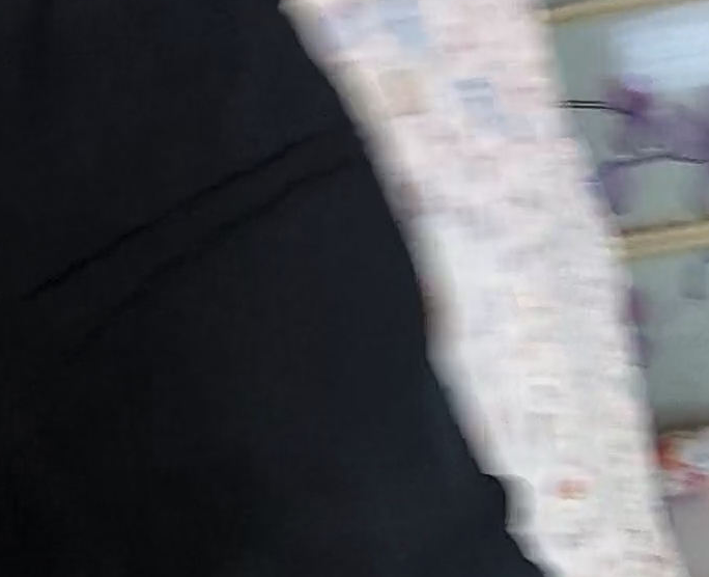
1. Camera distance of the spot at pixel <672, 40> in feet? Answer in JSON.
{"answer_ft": 6.0}
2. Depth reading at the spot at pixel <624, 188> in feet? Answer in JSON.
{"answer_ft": 6.8}
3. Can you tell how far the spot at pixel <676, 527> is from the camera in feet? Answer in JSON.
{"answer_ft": 6.4}
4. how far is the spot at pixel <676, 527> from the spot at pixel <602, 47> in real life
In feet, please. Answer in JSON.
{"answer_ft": 5.6}
